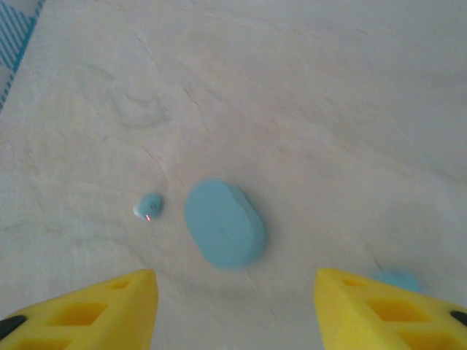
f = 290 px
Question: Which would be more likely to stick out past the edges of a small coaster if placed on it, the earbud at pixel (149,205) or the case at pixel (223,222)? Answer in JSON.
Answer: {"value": "the case"}

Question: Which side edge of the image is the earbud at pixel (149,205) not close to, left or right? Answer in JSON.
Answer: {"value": "right"}

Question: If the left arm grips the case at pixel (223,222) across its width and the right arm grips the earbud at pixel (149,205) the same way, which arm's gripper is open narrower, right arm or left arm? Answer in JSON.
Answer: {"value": "right arm"}

